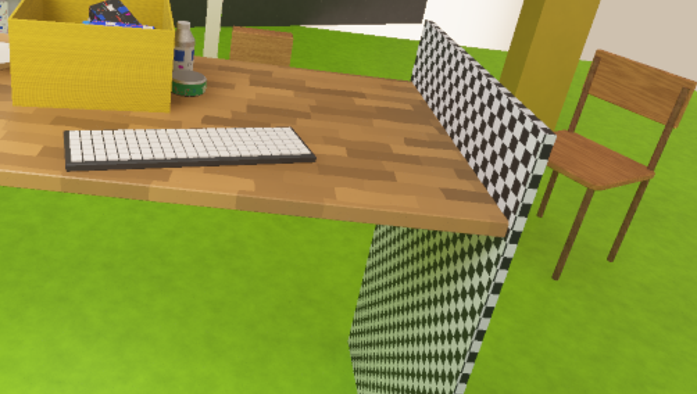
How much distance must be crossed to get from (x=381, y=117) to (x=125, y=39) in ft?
1.907

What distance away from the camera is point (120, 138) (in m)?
1.015

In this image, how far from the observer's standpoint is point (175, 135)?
1065 millimetres

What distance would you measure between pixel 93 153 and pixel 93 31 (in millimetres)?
262

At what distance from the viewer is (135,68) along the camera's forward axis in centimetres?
111.9

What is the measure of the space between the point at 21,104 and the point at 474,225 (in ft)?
2.810

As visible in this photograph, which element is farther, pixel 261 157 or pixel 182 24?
pixel 182 24

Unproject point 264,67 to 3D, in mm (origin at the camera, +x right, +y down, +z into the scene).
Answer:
(-217, -337, 1546)

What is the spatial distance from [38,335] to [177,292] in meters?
0.479

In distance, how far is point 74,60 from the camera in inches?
42.31

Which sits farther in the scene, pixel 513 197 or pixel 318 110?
pixel 318 110

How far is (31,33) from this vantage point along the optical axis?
1026mm

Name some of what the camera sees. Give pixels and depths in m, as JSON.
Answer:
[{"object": "can", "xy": [188, 83], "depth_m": 1.259}, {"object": "keyboard", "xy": [182, 149], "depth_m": 1.024}, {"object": "bottle", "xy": [183, 47], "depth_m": 1.333}]

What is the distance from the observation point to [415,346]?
1447 mm

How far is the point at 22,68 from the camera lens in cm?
105.3

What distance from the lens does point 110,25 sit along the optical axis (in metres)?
1.106

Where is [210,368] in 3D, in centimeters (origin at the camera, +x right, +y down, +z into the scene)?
(-42.3, 52.1, 186.7)
